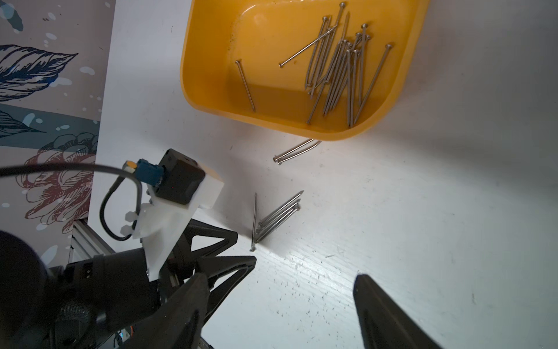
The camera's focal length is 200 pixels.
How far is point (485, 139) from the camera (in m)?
0.162
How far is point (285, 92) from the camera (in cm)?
24.4
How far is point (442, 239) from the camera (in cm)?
17.4
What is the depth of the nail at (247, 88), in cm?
28.7
